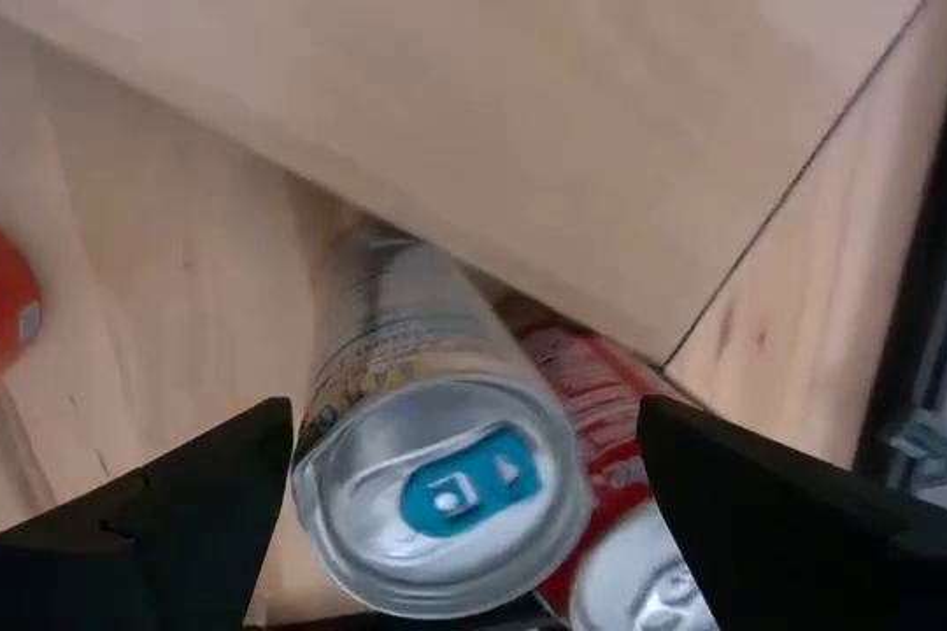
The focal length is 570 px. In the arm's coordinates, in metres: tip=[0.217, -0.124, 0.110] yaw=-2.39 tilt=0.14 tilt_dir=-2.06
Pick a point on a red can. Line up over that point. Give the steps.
Red can: at (619, 586)
Spot straight below the gripper: (472, 415)
Gap right in the picture: about 0.035 m
Gap up in the picture: about -0.043 m
Picture right, in the arm's axes = (cos(yaw), sin(yaw)) = (cos(-2.39), sin(-2.39)) = (-0.731, -0.683)
Picture up, in the arm's axes = (-sin(yaw), cos(yaw)) = (0.683, -0.731)
Move = gap right * picture right + gap up * picture up = 0.035 * (-0.731, -0.683) + (-0.043) * (0.683, -0.731) = (-0.055, 0.008) m
Target = tip + move = (0.217, -0.124) + (-0.055, 0.008) = (0.162, -0.116) m
Distance to move = sqrt((-0.055)^2 + 0.008^2) = 0.056 m
Lined up before moving (within 0.02 m)? 0.056 >= 0.02, so no
